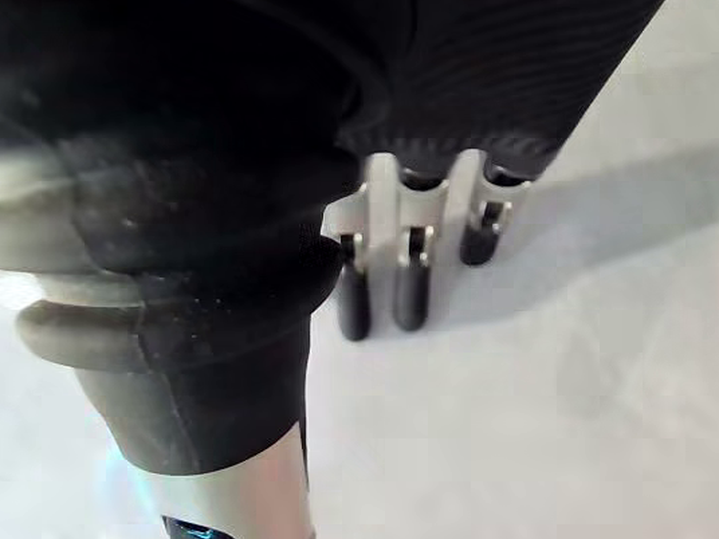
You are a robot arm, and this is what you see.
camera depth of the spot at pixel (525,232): 11.1 centimetres
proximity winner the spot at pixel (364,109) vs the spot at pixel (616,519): the spot at pixel (364,109)
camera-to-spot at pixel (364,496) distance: 12.1 centimetres
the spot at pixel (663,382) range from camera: 11.8 centimetres
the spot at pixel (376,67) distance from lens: 6.0 centimetres
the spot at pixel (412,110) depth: 7.3 centimetres
